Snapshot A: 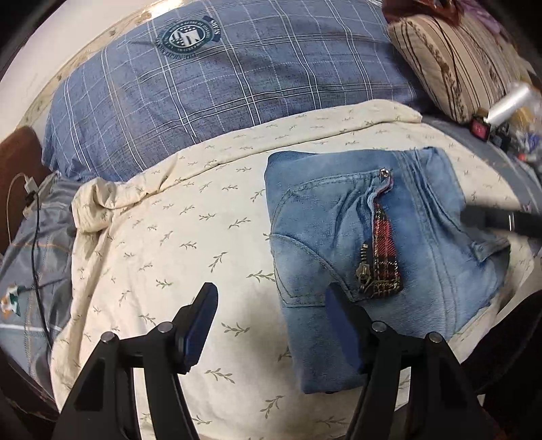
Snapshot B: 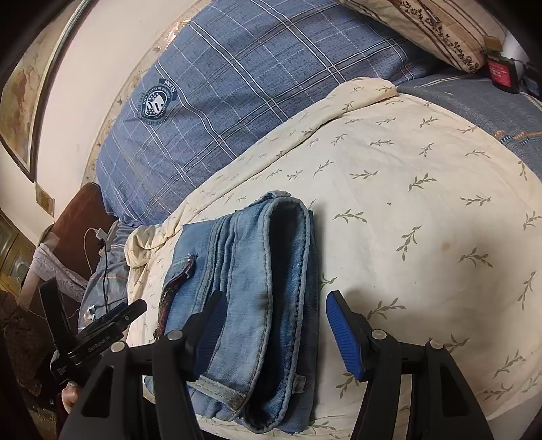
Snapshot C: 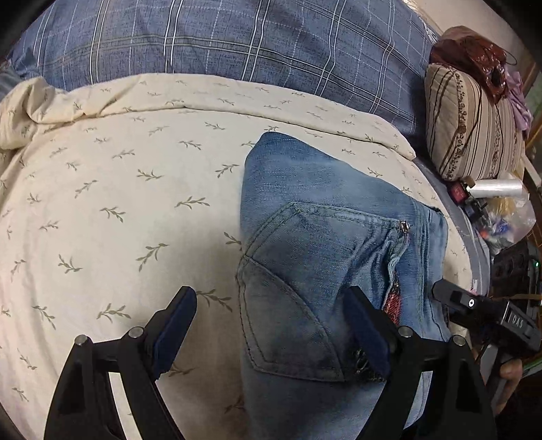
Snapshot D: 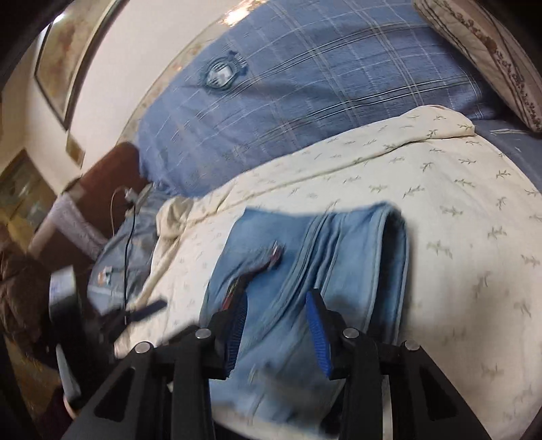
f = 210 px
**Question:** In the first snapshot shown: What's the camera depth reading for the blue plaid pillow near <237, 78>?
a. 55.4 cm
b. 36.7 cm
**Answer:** b

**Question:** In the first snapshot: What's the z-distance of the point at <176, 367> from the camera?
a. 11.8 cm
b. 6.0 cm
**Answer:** b

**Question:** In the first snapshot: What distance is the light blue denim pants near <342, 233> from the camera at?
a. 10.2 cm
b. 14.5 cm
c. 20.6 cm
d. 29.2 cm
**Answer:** b

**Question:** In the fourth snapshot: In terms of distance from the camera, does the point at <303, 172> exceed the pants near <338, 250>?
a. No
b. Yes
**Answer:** b

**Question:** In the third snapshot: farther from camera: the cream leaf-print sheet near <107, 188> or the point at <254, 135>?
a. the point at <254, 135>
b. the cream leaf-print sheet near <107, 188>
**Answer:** a

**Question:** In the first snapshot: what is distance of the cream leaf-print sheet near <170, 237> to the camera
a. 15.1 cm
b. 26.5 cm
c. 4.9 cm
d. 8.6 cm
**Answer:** b

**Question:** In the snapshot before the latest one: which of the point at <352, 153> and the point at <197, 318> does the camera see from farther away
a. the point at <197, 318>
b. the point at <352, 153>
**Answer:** b

